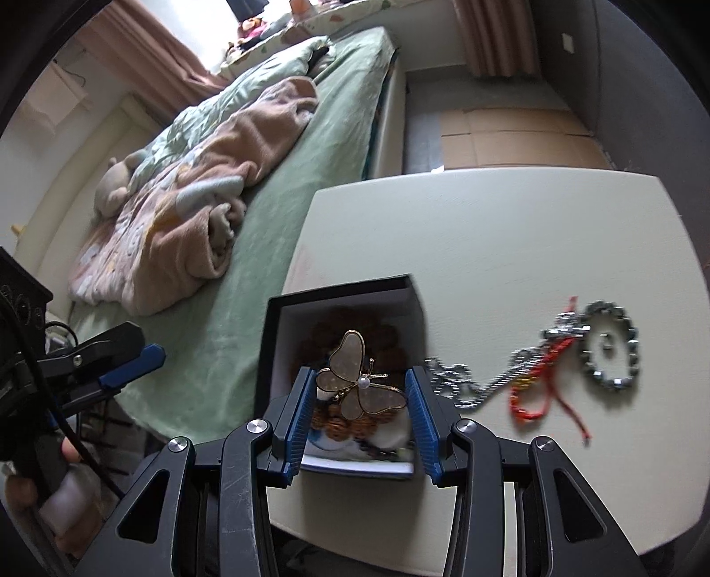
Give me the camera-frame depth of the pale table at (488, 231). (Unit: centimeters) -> Around 21.0 cm.
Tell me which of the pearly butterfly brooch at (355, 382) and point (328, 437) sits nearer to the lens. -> The pearly butterfly brooch at (355, 382).
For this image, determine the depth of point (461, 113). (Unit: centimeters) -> Around 95.4 cm.
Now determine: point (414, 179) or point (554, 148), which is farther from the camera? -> Point (554, 148).
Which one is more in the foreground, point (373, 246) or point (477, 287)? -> Point (477, 287).
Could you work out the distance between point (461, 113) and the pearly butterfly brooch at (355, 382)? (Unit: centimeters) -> Around 131.9 cm.
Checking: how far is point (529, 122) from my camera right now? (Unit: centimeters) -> Around 79.0 cm.
